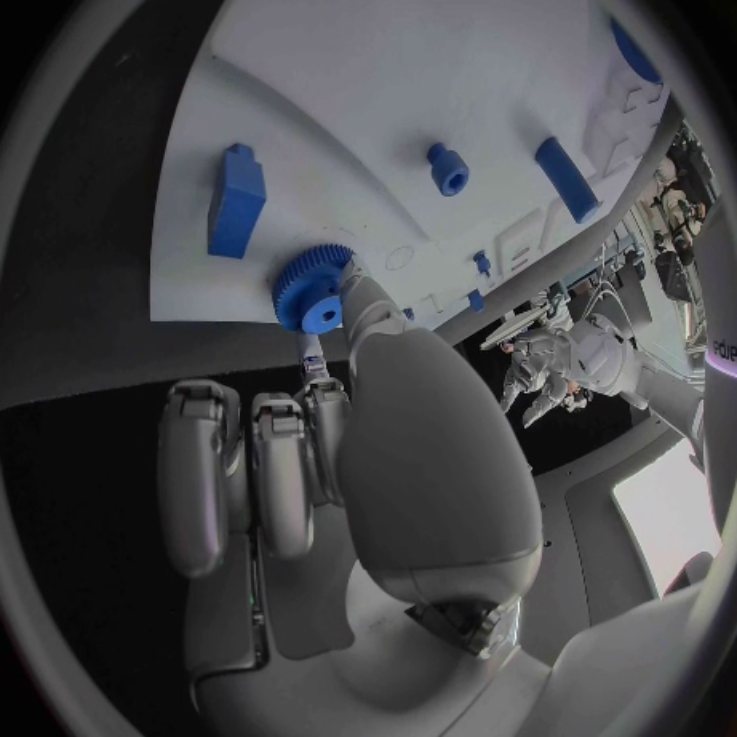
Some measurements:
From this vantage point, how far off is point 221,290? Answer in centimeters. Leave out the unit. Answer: 11
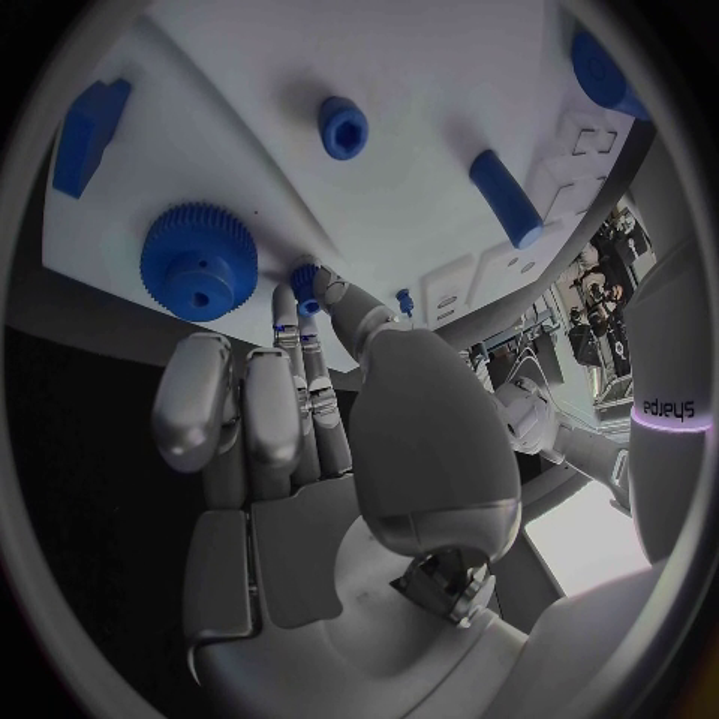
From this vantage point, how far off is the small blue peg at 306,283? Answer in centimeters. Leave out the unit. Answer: 12
